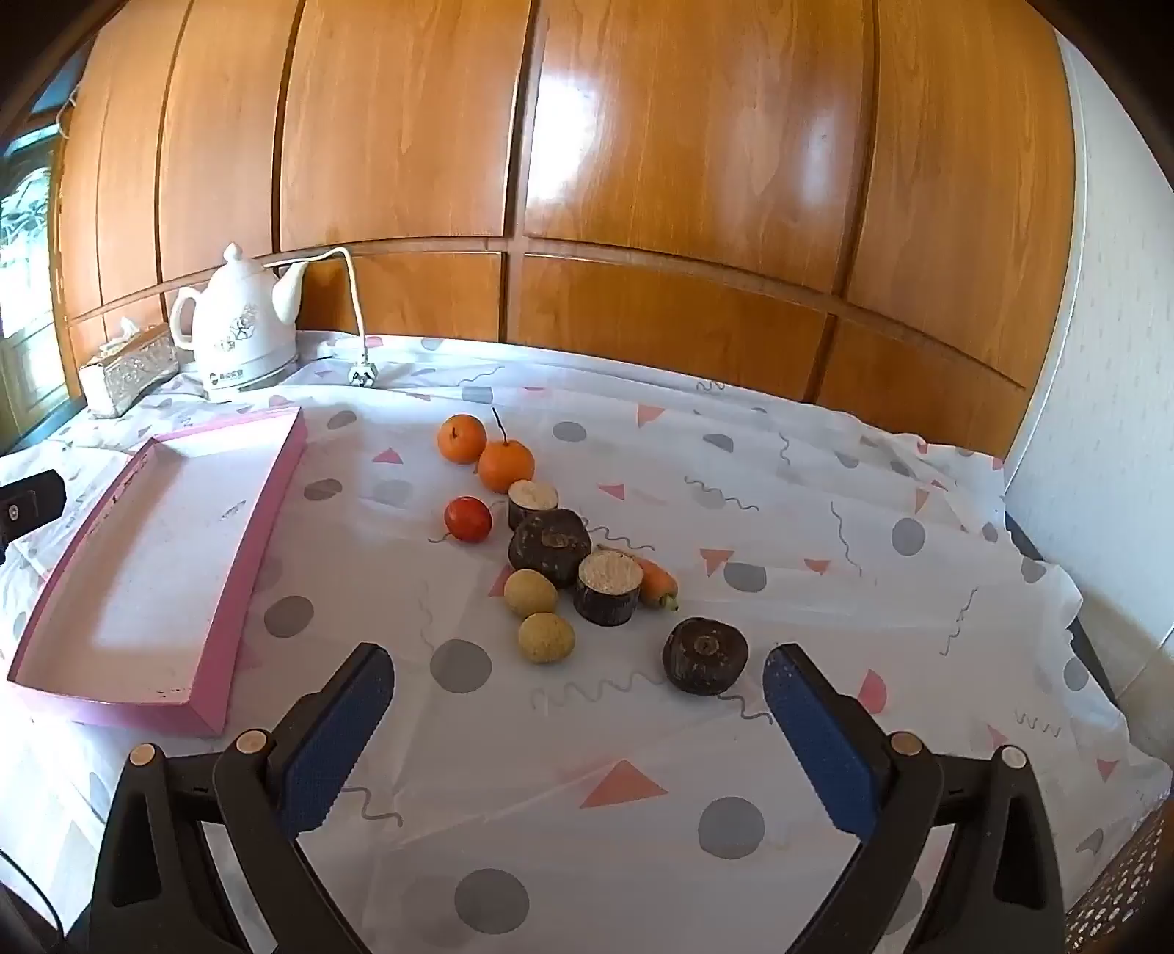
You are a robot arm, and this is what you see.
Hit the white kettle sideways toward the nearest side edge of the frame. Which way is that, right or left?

left

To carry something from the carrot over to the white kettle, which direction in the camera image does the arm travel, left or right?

left

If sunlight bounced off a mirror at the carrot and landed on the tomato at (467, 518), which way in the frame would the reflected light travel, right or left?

left

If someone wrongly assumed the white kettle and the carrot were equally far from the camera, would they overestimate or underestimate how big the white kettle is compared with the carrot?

underestimate

